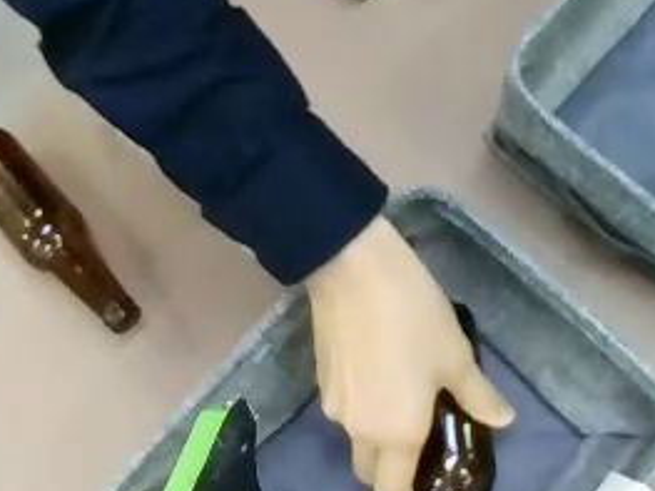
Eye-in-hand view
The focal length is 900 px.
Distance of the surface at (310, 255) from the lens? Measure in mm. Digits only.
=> 469
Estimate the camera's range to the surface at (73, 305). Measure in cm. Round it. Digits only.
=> 66
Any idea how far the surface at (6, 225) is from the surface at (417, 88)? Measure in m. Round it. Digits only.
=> 0.32
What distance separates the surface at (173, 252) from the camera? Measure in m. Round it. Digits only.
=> 0.66
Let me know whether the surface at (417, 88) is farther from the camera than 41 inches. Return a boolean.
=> False
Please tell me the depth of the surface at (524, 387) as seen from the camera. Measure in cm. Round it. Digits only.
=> 58
